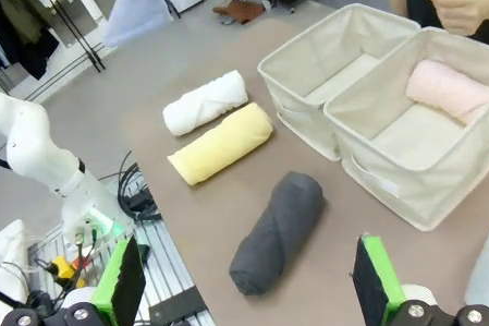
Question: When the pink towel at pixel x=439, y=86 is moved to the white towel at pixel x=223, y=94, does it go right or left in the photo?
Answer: left

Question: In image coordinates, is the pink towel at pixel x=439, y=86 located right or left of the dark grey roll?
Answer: right

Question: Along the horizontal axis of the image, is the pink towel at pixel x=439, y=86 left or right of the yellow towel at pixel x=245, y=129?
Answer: right

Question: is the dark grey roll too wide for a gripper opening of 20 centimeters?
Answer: No

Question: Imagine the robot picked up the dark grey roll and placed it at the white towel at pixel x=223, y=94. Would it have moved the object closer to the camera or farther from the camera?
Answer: farther

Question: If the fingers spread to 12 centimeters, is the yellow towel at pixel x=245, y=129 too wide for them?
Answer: No

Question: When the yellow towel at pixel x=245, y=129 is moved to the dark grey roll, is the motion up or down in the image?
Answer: down

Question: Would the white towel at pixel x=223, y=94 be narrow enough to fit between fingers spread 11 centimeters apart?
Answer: Yes

